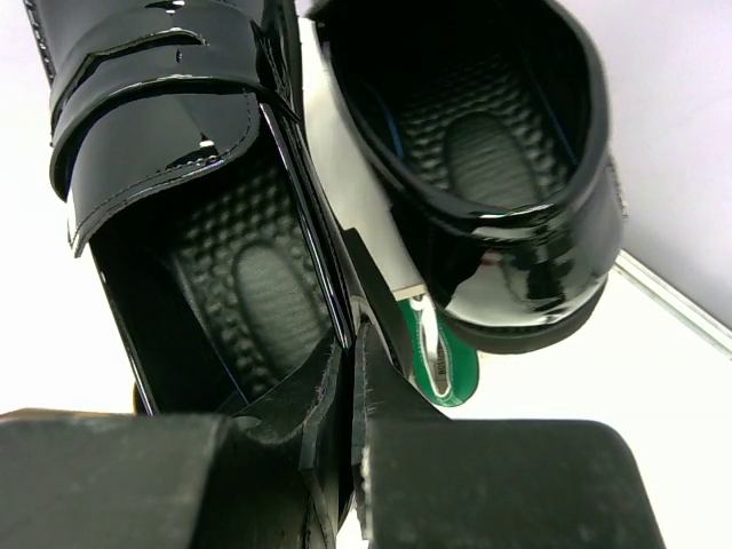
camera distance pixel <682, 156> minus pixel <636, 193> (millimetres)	-87
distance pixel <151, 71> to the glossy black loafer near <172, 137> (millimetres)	21
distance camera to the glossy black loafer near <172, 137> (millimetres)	119
